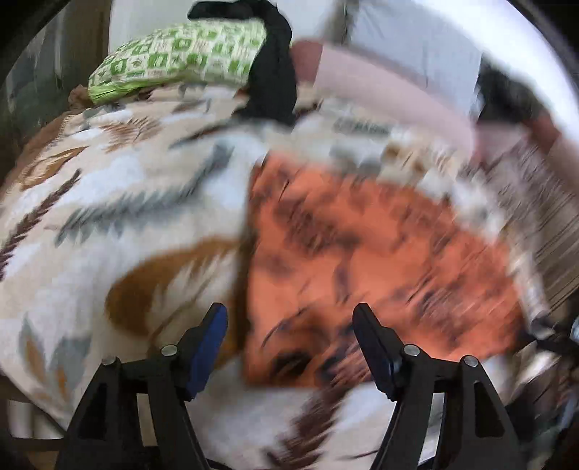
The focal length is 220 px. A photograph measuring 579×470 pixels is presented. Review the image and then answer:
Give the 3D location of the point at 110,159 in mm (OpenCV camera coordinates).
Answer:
(-265, -133, 232)

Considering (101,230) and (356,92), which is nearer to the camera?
(101,230)

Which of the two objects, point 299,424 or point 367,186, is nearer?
point 299,424

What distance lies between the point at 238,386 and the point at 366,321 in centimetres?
10.4

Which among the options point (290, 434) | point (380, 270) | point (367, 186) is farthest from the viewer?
point (367, 186)

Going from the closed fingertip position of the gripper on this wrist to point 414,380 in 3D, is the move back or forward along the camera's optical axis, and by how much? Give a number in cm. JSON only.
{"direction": "back", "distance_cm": 7.5}

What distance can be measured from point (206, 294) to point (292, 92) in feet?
1.509

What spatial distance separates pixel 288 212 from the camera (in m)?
0.207

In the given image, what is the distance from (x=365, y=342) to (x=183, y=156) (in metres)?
0.277

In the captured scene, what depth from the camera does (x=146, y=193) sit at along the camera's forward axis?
21.1cm

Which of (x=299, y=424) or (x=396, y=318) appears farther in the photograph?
(x=396, y=318)

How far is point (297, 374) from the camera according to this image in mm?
127

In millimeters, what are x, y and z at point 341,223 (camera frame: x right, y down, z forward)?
(52, -25, 214)

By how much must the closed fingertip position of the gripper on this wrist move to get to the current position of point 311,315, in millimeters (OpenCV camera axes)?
(16, 11, 17)

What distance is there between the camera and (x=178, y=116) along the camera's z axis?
0.331 m

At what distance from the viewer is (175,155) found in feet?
0.832

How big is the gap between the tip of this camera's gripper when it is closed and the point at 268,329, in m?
0.021

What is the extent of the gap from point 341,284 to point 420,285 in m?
0.095

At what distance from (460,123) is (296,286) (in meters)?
0.848

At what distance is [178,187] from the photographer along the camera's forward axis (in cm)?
22.3

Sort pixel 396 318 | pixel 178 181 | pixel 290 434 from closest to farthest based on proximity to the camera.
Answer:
pixel 290 434, pixel 396 318, pixel 178 181

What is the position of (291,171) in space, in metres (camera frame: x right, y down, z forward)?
(0.003, -0.085, 0.234)

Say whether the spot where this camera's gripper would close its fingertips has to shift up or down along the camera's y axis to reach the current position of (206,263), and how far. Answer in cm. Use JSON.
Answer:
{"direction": "up", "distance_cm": 2.3}

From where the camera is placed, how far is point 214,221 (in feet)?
0.660

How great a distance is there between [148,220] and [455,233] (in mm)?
409

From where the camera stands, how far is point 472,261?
0.808 feet

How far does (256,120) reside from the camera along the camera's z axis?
0.349 m
